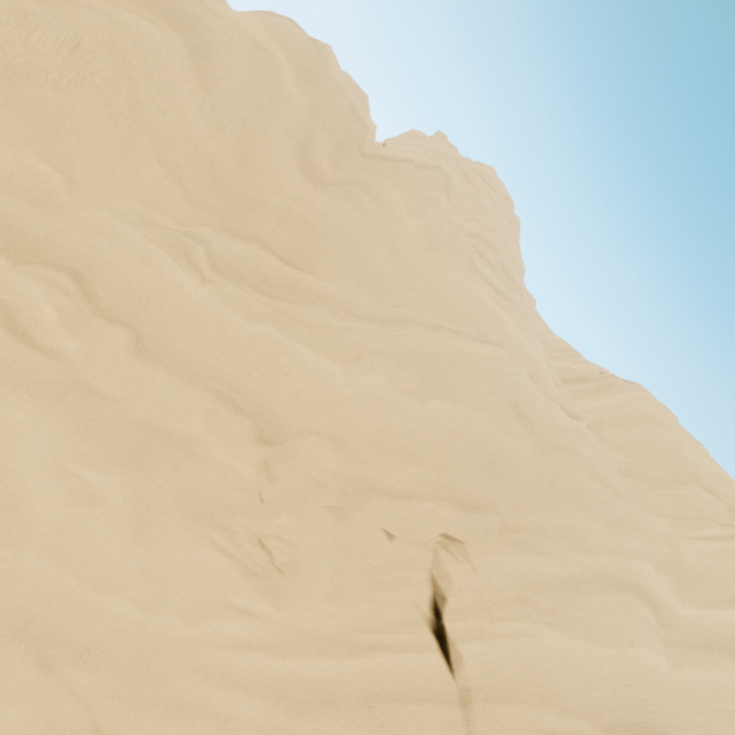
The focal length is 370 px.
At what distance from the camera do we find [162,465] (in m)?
6.16

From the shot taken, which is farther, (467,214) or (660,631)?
(467,214)

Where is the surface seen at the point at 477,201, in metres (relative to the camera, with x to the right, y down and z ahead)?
(4.85, -7.34, 16.27)

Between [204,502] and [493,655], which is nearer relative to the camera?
[204,502]

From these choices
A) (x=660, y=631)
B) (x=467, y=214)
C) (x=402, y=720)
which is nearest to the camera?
(x=402, y=720)

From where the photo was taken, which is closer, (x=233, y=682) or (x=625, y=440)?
(x=233, y=682)

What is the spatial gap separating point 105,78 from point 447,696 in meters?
12.7

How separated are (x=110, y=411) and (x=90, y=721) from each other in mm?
4859

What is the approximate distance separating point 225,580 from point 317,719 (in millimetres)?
3376

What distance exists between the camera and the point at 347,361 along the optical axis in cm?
722

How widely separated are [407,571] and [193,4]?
39.0 feet

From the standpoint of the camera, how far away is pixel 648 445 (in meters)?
10.5

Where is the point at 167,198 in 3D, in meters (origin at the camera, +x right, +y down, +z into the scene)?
(-3.91, -3.30, 7.16)

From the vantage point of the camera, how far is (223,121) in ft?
23.4

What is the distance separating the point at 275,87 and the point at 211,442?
686cm

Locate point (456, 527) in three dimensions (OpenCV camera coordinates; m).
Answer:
(1.88, 3.39, 7.77)

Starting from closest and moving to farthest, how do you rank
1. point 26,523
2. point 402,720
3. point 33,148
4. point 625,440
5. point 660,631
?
point 26,523 < point 33,148 < point 402,720 < point 660,631 < point 625,440

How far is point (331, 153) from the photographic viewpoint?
26.7 ft

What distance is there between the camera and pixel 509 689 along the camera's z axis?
682 cm

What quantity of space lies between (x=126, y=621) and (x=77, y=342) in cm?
448

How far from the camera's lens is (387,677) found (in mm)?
7375

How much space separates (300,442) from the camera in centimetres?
710

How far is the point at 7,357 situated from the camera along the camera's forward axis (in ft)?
17.4
